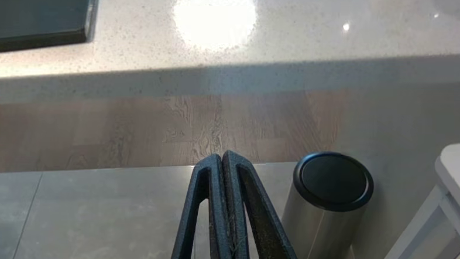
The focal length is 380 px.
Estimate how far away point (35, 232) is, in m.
1.265
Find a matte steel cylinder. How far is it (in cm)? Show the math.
Pixel: (325, 211)
Edges: (288, 196), (358, 226)
Apparent size = √((358 - 288)² + (226 - 196)²) = 76 px
True size ≈ 19.3 cm
Distance from the camera = focal length · true size / apparent size = 380 · 19.3 / 76 = 96.5 cm
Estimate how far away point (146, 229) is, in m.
1.243
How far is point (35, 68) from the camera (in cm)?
43.0
